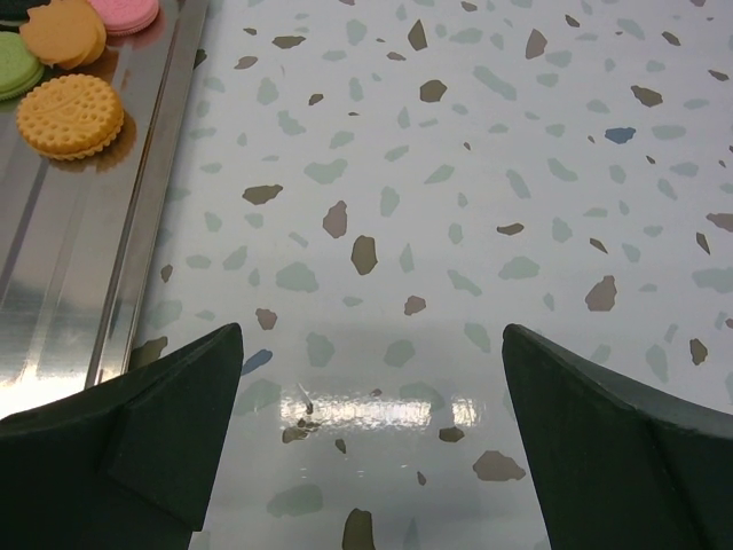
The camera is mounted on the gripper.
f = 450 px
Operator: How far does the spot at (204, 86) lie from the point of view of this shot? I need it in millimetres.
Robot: 249 millimetres
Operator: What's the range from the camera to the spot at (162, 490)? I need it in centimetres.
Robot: 9.3 centimetres
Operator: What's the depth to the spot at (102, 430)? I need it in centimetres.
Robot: 7.3 centimetres
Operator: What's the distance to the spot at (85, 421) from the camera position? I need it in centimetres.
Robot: 7.2 centimetres
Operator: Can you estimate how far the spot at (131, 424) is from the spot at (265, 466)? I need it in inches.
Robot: 4.1 inches
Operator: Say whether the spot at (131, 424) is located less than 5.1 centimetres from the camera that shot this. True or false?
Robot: False
